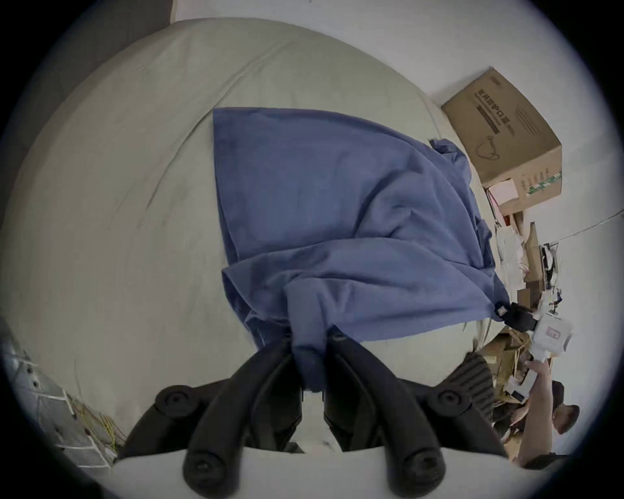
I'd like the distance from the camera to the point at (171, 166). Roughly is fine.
12 cm.
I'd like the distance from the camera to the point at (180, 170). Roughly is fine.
13 cm.
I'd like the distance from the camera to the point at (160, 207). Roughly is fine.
12 cm.
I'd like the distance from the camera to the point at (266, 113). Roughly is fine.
17 cm.
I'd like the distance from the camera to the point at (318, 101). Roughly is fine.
22 cm.
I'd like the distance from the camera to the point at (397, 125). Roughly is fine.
29 cm.
